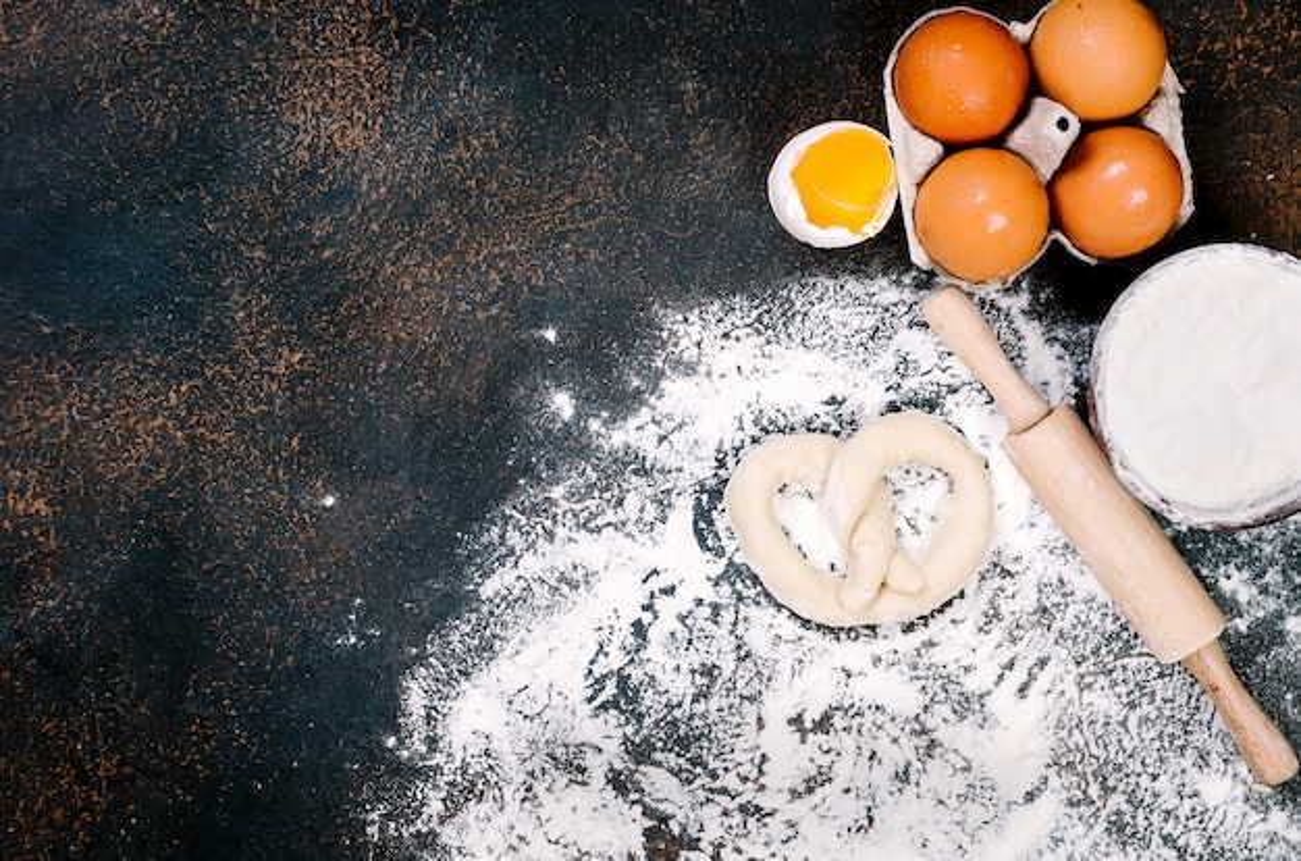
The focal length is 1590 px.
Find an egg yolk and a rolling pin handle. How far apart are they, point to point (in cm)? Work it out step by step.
Egg yolk: at (844, 179), depth ≈ 55.4 cm
Rolling pin handle: at (984, 356), depth ≈ 53.4 cm
Difference in the image plane ≈ 7.7 cm
Depth difference = 55.4 − 53.4 = 2.0 cm
Straight-line distance = √(difference in the image plane² + depth difference²) = √(7.7² + 2.0²) = 8.0 cm
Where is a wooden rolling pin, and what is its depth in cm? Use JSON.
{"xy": [1110, 533], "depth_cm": 53.0}
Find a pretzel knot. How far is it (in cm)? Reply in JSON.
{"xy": [863, 520], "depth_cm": 55.3}
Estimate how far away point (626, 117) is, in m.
0.576
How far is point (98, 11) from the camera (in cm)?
58.1
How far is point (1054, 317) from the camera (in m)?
0.572
